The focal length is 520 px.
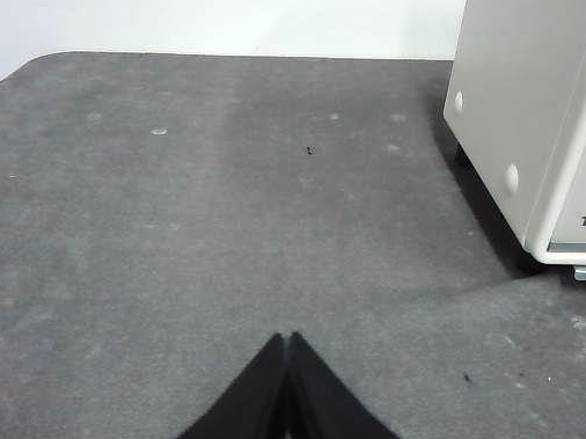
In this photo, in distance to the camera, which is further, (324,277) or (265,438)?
(324,277)

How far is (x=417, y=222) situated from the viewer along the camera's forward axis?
1.242 feet

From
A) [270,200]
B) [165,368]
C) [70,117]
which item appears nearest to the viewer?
[165,368]

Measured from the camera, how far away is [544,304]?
310mm

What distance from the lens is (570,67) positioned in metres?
0.256

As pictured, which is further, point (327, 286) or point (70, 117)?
point (70, 117)

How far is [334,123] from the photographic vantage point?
0.525 metres

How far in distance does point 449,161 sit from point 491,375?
236mm

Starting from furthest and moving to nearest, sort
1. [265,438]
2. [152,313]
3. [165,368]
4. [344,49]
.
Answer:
[344,49], [152,313], [165,368], [265,438]

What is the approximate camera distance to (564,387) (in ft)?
0.853

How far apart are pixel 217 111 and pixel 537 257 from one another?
1.150 feet

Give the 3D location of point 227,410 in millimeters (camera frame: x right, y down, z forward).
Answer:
(-11, 32, 87)

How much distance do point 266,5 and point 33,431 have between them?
22.65 inches

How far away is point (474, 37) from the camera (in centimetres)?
39.2

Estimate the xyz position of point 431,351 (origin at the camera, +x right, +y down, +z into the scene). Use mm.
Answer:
(73, 69, 277)

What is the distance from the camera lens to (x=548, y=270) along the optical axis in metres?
0.336

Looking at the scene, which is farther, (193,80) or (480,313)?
(193,80)

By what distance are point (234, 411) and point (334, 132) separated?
43.8 cm

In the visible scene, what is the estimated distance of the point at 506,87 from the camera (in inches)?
13.02

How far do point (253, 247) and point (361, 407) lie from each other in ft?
0.883

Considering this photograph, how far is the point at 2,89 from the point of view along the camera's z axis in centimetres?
58.0

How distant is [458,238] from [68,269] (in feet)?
0.840

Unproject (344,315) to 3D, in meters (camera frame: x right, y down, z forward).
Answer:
(0.029, 0.054, 0.297)
